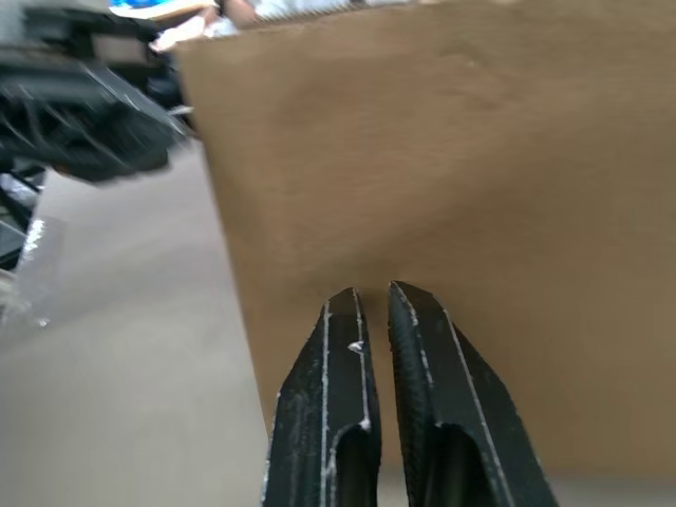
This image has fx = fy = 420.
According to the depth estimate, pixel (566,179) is 9 centimeters from the camera.
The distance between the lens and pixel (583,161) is 8 centimeters.
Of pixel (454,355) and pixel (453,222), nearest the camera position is pixel (454,355).
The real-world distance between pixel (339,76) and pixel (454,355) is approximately 6 centimeters.
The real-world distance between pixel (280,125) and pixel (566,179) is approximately 6 centimeters.
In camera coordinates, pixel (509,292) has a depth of 10 centimeters.
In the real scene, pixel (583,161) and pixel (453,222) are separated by 3 centimeters, point to point.
